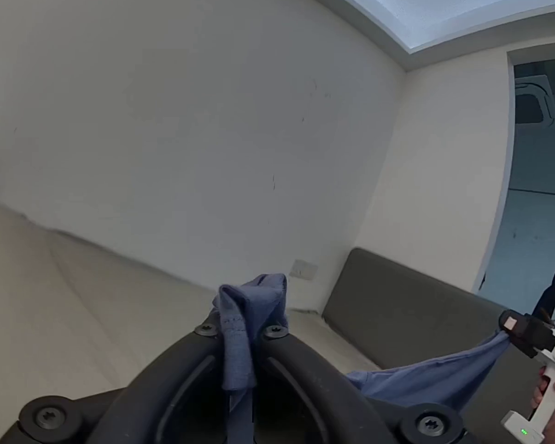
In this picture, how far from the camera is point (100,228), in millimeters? 1069
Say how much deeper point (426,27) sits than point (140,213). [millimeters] 222
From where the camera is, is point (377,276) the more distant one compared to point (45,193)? Yes
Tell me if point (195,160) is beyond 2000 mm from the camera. No
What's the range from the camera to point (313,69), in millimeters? 1343
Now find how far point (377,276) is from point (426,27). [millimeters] 1760
